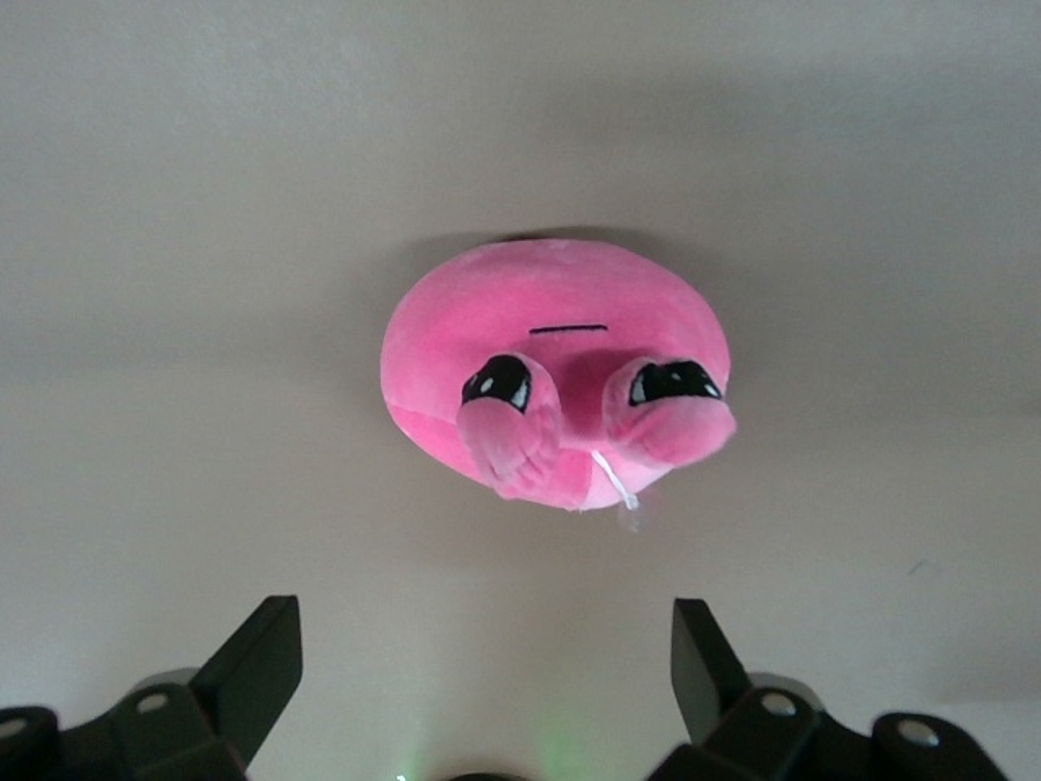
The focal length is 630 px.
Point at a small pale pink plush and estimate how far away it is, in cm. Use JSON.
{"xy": [555, 366], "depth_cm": 28.0}
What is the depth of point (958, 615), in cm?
55.8
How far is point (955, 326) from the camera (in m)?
0.43
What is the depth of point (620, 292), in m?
0.30
